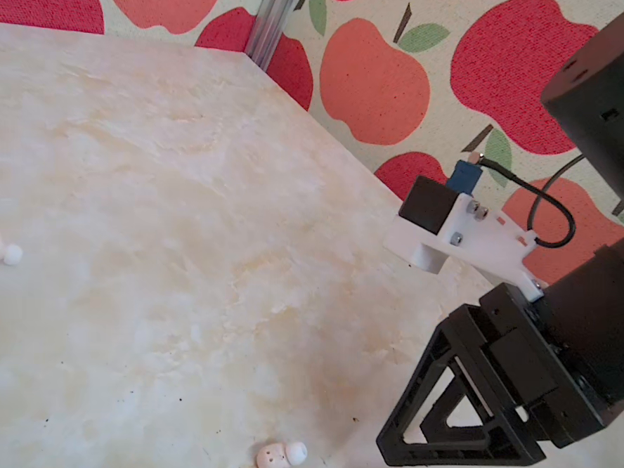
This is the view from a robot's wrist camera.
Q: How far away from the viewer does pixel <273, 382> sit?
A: 0.304 m.
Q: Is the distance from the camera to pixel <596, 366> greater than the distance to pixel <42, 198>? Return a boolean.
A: False
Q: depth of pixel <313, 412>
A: 0.305 m.
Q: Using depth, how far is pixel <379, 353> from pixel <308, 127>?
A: 0.367 m.
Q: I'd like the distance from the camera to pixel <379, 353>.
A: 0.385 m.
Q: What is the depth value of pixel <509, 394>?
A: 0.202 m.
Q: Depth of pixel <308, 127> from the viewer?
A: 0.667 m.
